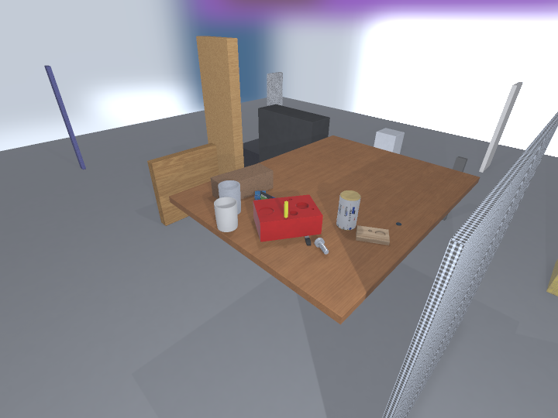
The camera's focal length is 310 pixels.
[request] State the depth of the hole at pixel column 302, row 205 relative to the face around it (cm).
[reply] about 1.3 centimeters
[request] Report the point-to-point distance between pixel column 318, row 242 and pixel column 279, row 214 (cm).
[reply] about 15.0 centimeters
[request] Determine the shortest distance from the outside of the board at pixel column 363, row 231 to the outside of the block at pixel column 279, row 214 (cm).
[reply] about 11.2 centimeters
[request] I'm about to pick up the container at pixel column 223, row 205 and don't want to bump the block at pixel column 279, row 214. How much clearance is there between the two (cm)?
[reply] about 5.8 centimeters
